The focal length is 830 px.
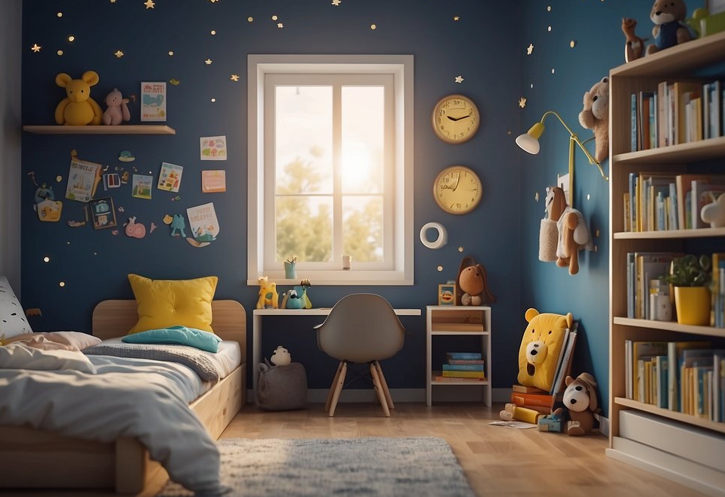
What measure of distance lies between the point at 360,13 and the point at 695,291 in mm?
2905

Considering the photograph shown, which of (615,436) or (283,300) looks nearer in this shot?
(615,436)

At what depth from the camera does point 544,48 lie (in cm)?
472

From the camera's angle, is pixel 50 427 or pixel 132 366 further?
pixel 132 366

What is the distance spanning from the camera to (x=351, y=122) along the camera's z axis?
530 cm

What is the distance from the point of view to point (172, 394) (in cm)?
299

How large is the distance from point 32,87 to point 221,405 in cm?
239

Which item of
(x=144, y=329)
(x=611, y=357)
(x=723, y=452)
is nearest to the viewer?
(x=723, y=452)

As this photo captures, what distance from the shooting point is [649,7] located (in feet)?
11.6

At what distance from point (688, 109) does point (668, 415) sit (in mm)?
1142

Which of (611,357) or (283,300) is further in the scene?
(283,300)

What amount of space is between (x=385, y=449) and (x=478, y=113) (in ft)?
7.77

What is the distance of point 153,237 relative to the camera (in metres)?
5.05

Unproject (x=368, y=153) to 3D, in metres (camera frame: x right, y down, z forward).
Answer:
(0.04, -0.61, 5.31)

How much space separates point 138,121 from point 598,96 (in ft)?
8.99

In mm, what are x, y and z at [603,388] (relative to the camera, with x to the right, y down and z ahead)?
(1149, 668, 3950)

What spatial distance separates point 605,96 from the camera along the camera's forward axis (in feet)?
12.3

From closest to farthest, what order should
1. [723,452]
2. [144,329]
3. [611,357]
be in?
[723,452] → [611,357] → [144,329]

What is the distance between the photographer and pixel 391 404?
4.68 m

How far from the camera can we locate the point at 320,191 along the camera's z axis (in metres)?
5.31

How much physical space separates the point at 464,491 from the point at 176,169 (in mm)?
2952

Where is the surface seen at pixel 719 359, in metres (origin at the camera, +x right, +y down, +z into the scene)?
(1.22, 0.38, 2.84)

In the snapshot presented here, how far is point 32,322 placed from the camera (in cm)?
502
